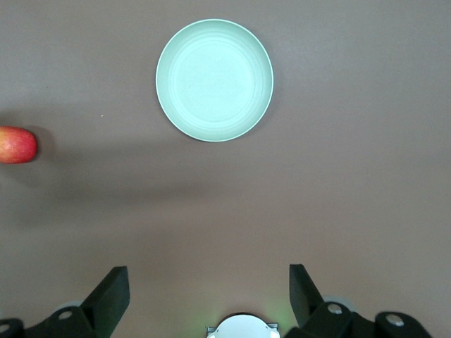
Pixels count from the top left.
Does dragging the fruit at pixel [17, 142] leftward take it away from the middle of the image?
(A) yes (B) no

(A)

Is the strip of image to the left of the fruit at pixel [17, 142] narrower than the strip to its right?
(A) no (B) yes

(B)

